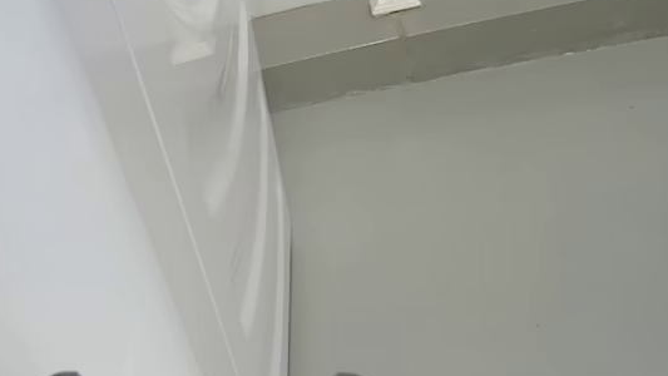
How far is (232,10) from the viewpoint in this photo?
0.544 metres

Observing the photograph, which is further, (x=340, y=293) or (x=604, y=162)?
(x=604, y=162)

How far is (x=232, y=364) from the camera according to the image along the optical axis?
0.331 meters

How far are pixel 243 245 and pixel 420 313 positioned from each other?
26.7cm

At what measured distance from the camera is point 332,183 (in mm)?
860

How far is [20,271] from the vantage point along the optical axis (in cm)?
23.2

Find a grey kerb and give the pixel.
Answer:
(513, 30)

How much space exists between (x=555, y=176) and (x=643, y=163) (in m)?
0.089

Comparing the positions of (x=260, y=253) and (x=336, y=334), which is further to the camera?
(x=336, y=334)

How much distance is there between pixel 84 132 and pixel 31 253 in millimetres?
60

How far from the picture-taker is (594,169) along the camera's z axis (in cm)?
80.2

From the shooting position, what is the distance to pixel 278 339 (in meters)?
0.533

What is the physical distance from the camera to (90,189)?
216mm

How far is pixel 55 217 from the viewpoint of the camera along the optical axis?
22.1 cm

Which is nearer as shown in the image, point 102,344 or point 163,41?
point 102,344

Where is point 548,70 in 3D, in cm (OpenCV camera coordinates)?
(29.2, -15.5, 102.8)

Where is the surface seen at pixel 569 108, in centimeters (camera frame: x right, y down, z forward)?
(29.4, -9.3, 93.1)

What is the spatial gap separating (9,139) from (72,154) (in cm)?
2.2
